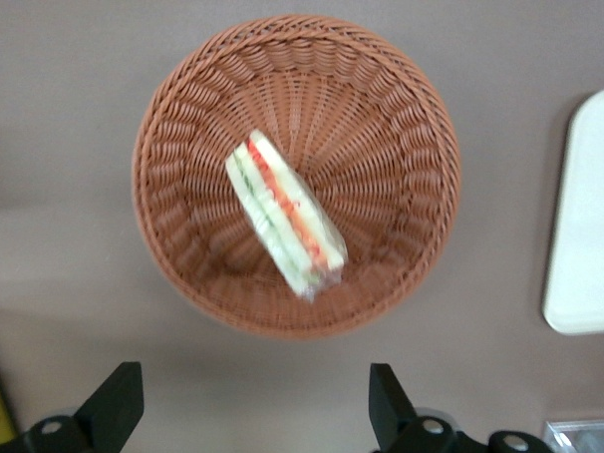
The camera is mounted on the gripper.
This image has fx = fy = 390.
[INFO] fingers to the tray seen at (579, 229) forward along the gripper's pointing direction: 10 in.
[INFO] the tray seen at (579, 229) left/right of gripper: Right.
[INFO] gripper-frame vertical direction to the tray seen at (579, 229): Up.
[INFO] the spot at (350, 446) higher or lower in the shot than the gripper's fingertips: Lower.
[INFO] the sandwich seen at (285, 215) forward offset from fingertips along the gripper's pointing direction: 6 in.
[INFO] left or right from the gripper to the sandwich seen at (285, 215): Right.
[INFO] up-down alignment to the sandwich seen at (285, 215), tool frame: Up 2 in.
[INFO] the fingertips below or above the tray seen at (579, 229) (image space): Below.
